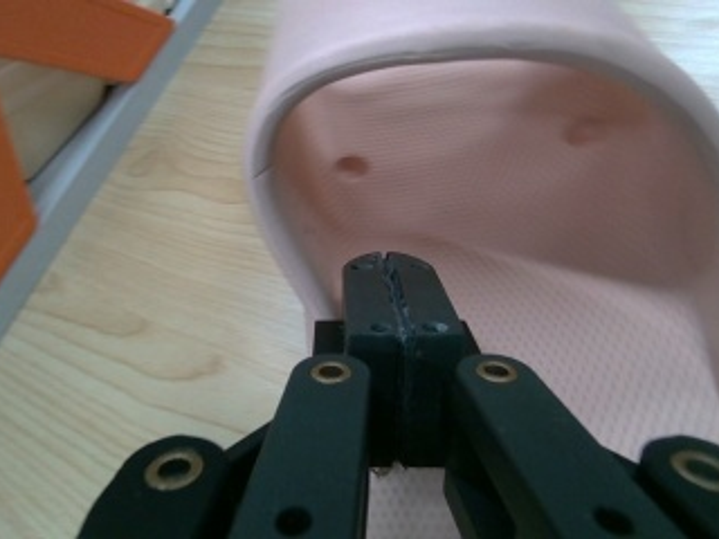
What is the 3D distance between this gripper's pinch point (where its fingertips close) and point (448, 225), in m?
0.043

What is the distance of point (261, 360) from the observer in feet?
0.489

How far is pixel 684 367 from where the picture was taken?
0.097 meters

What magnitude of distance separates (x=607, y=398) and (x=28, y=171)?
0.217 meters

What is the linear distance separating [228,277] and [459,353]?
108 mm

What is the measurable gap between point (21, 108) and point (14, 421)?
113 mm

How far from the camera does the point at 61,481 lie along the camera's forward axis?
0.147m

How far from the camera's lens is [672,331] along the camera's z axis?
102 mm

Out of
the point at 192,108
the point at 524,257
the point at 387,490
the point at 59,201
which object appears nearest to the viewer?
the point at 387,490

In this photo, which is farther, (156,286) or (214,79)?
(214,79)

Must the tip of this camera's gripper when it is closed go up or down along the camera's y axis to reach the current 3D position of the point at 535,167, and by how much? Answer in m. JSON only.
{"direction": "up", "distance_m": 0.035}

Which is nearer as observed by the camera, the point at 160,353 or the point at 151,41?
the point at 160,353

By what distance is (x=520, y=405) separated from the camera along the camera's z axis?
0.065 meters

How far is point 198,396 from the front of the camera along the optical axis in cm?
14.9

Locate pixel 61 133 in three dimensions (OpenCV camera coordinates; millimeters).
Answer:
(-124, -57, 198)

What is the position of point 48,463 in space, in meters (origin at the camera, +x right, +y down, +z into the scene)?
(-0.099, 0.062, 0.151)

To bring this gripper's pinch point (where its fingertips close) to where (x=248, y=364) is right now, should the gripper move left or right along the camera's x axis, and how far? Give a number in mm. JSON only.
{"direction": "left", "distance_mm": 40}

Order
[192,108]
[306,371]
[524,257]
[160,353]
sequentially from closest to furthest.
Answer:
1. [306,371]
2. [524,257]
3. [160,353]
4. [192,108]

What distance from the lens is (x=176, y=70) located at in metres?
0.222

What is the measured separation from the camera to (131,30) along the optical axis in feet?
0.645

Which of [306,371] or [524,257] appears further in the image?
[524,257]

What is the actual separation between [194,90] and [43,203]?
7.8 centimetres

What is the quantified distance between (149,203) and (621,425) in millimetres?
173

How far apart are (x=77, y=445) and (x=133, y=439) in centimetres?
2.1

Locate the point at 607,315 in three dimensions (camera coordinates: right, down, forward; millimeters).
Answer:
(55, 10, 110)

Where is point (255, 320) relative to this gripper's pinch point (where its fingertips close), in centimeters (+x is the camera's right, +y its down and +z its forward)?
(-3.9, 1.0, 4.3)

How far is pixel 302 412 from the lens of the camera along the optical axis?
0.209ft
